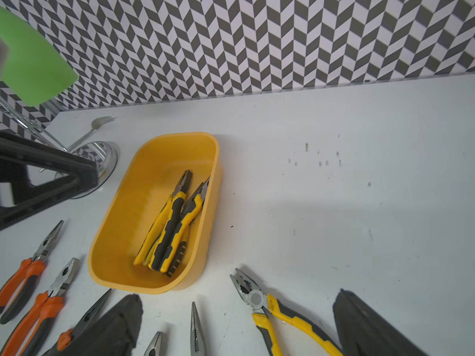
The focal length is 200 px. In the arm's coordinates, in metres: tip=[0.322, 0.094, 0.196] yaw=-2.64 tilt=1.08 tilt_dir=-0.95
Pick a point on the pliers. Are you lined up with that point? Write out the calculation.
Pliers: at (262, 302)
Where the gripper would land if lowered straight down: (257, 319)
Error right in the image ≈ 0.008 m
Error up in the image ≈ 0.018 m
Image right, in the arm's axes = (cos(yaw), sin(yaw)) = (cos(-2.64), sin(-2.64)) = (-0.877, -0.481)
Image up, in the arm's axes = (-sin(yaw), cos(yaw)) = (0.481, -0.877)
Move = error right × image right + error up × image up = 0.008 × (-0.877, -0.481) + 0.018 × (0.481, -0.877) = (0.002, -0.020) m
Target = tip + move = (0.322, 0.094) + (0.002, -0.020) = (0.324, 0.074) m
Distance to move = √(0.002² + (-0.020)²) = 0.02010 m
Lined up (within 0.02 m)? 0.02010 ≥ 0.02, so no
